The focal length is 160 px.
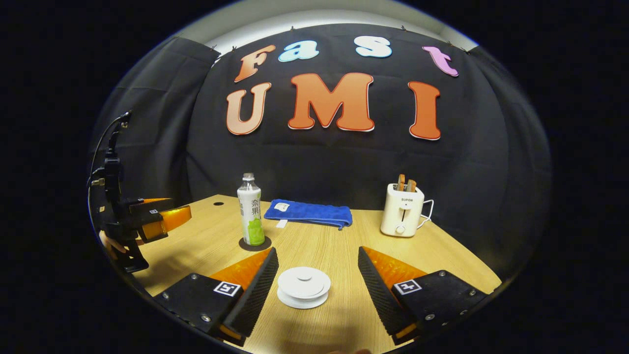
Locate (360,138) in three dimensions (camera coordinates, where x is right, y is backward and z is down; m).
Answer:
(0.188, -0.608, -0.200)

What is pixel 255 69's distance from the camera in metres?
0.598

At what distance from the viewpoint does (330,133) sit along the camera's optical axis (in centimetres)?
63.3

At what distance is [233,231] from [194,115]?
2.628ft

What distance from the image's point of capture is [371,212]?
0.651 metres

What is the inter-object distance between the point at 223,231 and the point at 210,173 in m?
0.510

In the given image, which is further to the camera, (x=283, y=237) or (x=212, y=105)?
(x=212, y=105)

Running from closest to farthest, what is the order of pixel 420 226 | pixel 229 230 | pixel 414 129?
1. pixel 229 230
2. pixel 420 226
3. pixel 414 129

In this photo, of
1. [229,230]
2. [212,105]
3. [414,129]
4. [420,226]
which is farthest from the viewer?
[212,105]

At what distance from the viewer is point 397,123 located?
550 mm

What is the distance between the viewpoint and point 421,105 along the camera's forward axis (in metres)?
0.488

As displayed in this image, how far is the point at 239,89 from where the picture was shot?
2.089 ft

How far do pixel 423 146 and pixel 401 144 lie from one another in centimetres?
10.9

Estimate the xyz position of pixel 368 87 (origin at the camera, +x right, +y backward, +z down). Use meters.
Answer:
(0.231, -0.539, -0.457)

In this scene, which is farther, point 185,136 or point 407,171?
point 185,136

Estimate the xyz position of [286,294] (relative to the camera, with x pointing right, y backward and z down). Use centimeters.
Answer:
(-4.3, -17.4, 19.0)

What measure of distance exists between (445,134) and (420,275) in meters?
0.721

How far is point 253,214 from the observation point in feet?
1.111

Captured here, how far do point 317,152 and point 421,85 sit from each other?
61.8 centimetres

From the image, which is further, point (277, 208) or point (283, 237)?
point (277, 208)

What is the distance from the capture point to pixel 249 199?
0.326 metres

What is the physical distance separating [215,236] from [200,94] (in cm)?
90.4

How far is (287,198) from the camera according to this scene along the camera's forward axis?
75.6 cm
